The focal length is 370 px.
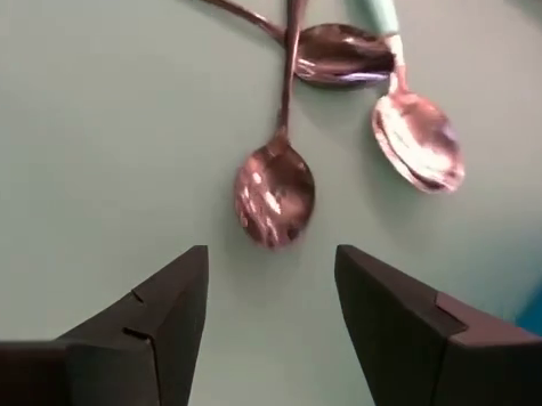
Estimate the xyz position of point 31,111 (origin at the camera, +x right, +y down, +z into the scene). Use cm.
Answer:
(-12.6, -4.8, 18.7)

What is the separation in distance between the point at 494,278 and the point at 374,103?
0.346 ft

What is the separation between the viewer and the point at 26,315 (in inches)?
6.71

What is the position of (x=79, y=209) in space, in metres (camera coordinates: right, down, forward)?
(-0.096, 0.003, 0.180)

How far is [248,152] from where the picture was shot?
0.625ft

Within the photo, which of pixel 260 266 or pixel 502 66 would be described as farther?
pixel 502 66

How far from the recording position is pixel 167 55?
19.7cm

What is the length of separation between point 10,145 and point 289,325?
169 millimetres

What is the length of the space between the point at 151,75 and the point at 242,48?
2.01 inches

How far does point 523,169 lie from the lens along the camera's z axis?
197 millimetres

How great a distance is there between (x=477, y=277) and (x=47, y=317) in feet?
0.69

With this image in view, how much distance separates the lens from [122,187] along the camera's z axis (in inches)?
7.22

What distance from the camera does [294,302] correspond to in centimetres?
17.9

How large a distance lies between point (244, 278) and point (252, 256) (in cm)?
1.2

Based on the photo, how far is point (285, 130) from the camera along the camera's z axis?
19.2 cm

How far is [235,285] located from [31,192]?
114 millimetres

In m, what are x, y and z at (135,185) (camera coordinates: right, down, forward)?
(-0.069, -0.009, 0.184)

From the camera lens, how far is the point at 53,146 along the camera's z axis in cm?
18.5

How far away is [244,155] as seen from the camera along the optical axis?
19.0cm
